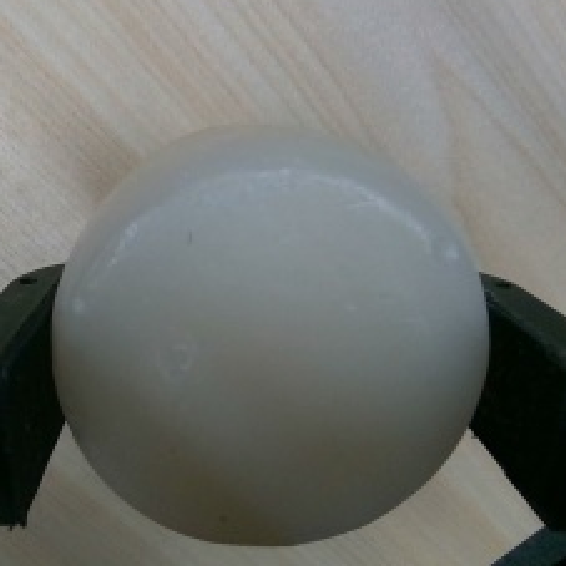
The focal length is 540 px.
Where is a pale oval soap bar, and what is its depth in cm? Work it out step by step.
Position in the image: (270, 345)
Edge pixels: (53, 335), (487, 335)
Apparent size = 487 - 53 = 434 px
Physical size: about 6.4 cm
Distance from the camera = focal length * physical size / apparent size = 540 * 6.4 / 434 = 8.0 cm
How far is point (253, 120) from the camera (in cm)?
13.4
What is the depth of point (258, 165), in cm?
7.0
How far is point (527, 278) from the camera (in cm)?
15.2
